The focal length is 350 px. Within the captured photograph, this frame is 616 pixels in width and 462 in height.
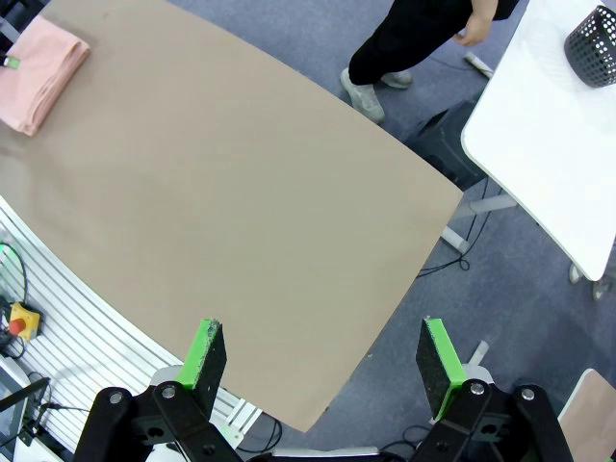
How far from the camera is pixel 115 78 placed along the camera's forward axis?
0.627 meters

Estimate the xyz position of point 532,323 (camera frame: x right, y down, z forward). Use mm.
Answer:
(1262, 489, 1652)

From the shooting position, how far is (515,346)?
1.637 m

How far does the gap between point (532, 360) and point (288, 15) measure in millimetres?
2341

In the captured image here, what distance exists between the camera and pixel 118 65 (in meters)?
0.629

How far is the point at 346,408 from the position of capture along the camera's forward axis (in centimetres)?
155.4

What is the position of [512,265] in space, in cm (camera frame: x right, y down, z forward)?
(109.1, 15.0, 165.6)

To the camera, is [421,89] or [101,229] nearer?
[101,229]

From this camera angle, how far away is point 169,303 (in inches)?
24.45

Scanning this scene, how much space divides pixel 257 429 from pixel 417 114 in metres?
1.724

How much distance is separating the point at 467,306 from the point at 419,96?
110.6cm

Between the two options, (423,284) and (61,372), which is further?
(423,284)

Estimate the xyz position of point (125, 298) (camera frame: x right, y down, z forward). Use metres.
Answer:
(-0.359, 0.120, 0.612)

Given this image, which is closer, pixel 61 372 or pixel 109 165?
pixel 109 165

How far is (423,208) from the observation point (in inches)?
26.81

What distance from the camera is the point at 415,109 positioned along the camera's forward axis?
165.3cm

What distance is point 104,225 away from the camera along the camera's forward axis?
614 mm

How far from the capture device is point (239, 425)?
75.4 centimetres

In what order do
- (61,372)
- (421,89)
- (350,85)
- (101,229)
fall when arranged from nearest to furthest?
(101,229), (61,372), (350,85), (421,89)

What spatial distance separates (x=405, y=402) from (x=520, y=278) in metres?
0.903

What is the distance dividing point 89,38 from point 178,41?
251 mm

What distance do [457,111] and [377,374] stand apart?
4.037 ft

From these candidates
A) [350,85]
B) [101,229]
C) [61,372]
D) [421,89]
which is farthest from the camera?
[421,89]
